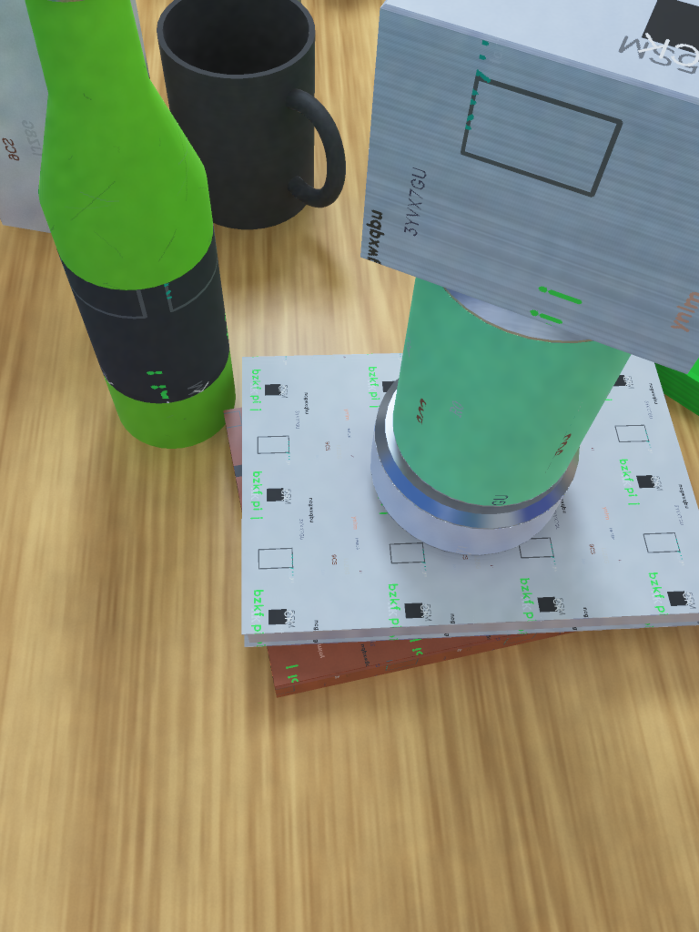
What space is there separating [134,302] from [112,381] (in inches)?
2.63

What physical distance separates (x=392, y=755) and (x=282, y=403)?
0.16 meters

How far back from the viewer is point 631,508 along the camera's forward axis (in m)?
0.36

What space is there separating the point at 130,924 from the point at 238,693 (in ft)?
0.30

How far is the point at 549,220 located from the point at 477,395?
0.237ft

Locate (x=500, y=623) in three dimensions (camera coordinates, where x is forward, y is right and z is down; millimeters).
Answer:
(338, 62, 65)

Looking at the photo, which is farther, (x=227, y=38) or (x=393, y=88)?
(x=227, y=38)

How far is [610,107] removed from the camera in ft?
0.54

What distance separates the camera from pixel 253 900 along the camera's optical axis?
308mm

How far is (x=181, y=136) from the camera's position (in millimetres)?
283

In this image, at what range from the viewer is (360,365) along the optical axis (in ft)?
1.29

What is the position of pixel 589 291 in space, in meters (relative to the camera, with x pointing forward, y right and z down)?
(0.206, 0.060, -0.044)

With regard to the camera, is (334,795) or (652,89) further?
(334,795)

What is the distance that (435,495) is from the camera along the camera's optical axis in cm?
32.0

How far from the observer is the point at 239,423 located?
394 mm

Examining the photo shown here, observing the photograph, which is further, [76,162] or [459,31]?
[76,162]

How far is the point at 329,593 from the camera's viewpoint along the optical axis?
0.34 metres
